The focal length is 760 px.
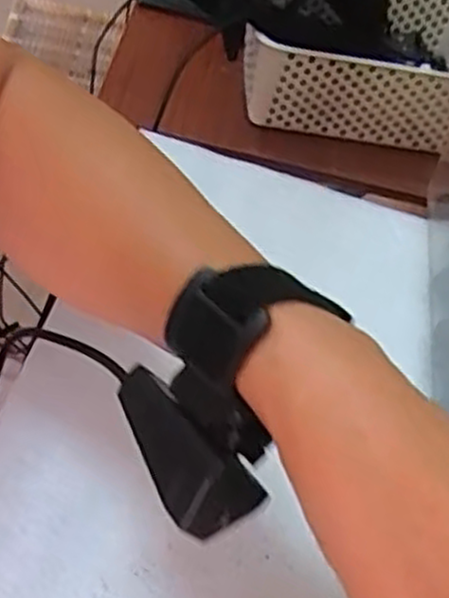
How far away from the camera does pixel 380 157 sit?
3.178ft

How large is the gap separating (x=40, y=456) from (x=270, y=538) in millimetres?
114

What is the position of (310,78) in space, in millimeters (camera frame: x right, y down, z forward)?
(93, -242, 865)

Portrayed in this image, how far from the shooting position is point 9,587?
1.007ft

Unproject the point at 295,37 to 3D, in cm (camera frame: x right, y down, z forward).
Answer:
(7.5, -28.2, 85.4)

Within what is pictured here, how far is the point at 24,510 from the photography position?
330mm

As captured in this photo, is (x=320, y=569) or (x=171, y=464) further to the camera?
(x=320, y=569)

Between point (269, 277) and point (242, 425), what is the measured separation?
0.05 metres

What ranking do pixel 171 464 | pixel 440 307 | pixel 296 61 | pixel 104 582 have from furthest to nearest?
pixel 296 61 → pixel 440 307 → pixel 104 582 → pixel 171 464

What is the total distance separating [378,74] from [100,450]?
0.64 meters

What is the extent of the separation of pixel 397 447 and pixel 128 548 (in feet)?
0.51

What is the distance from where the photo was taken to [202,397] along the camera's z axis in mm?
265

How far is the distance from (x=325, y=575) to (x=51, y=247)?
0.626ft

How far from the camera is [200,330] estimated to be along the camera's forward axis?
10.07 inches

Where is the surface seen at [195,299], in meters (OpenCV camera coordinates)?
(-0.010, 0.000, 0.256)

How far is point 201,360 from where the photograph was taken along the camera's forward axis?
10.12 inches

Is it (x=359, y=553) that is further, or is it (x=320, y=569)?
(x=320, y=569)

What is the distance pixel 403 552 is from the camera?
212mm

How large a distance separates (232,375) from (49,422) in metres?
0.14

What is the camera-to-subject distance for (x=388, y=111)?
91.5 cm

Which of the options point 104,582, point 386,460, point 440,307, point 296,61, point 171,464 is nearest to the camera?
point 386,460

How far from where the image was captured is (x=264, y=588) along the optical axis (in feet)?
1.08

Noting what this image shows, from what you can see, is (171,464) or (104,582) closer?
(171,464)
